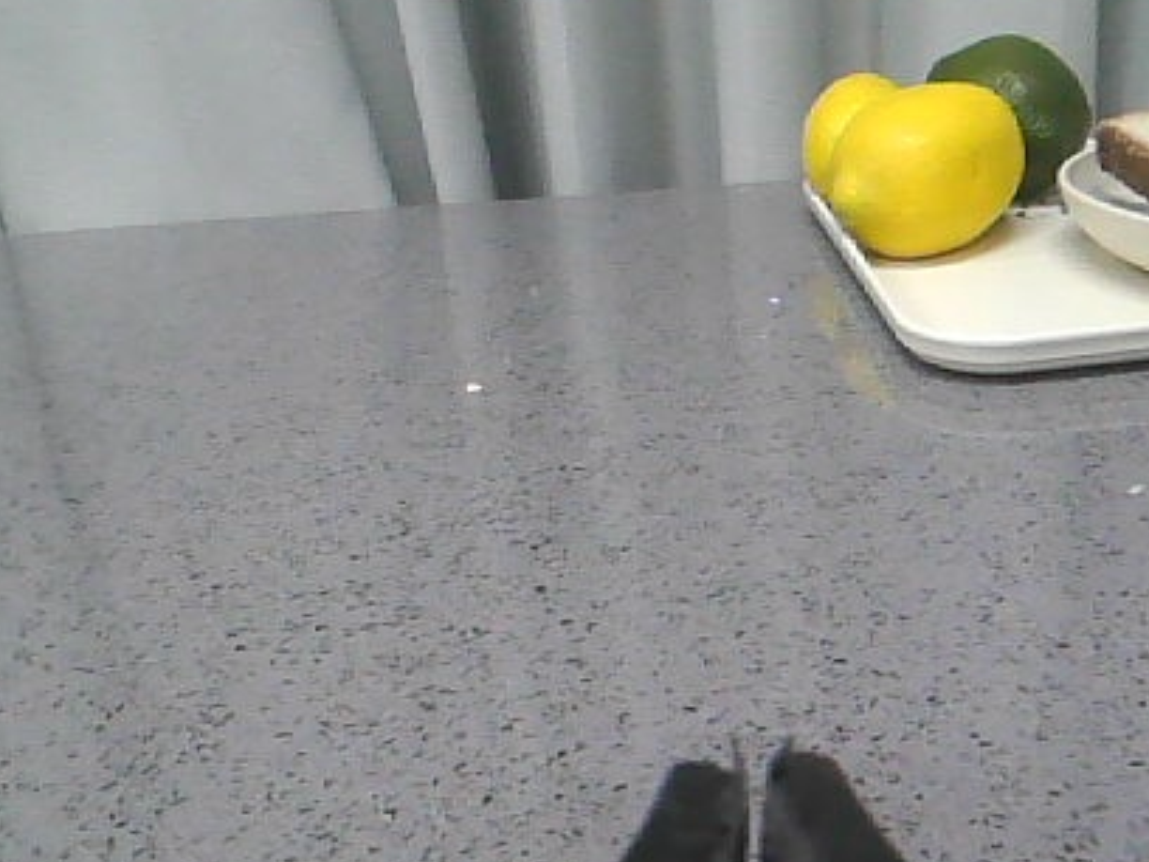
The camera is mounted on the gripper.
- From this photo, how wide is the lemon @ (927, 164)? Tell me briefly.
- The lemon @ (927, 164): about 75 millimetres.
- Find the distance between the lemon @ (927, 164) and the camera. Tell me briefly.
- The camera is 503 millimetres from the lemon @ (927, 164).
